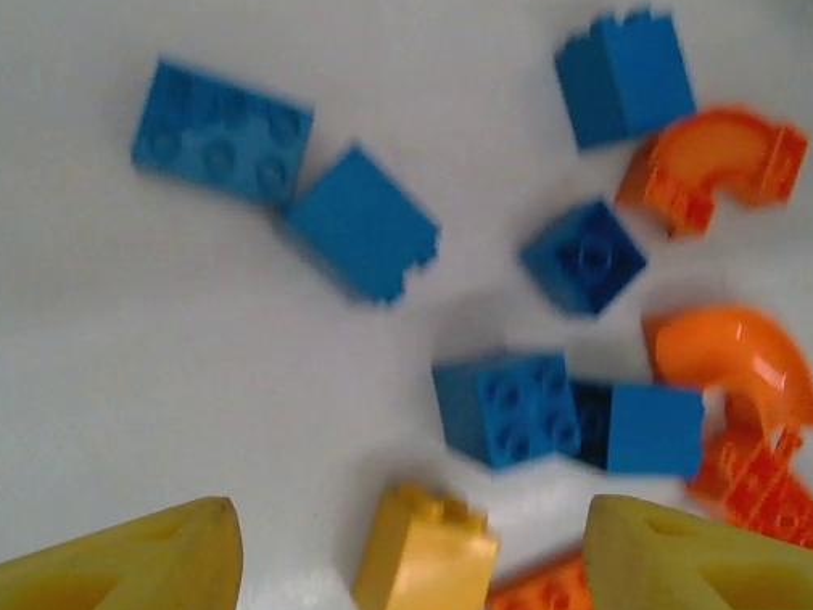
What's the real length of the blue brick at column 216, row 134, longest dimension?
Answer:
My estimate is 0.047 metres.
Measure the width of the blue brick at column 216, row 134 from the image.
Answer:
About 0.031 metres.
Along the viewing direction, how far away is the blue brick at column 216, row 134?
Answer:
Around 0.187 metres.
